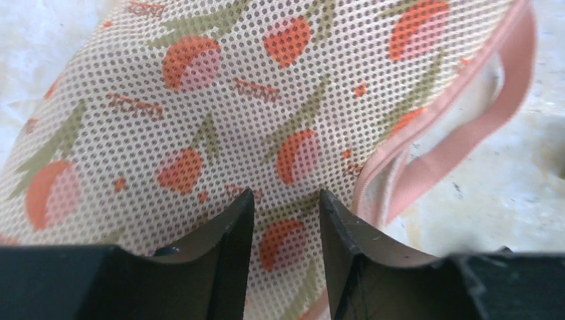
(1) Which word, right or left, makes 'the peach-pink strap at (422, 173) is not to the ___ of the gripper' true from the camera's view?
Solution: left
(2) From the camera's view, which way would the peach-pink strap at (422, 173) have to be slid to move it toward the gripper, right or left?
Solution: left
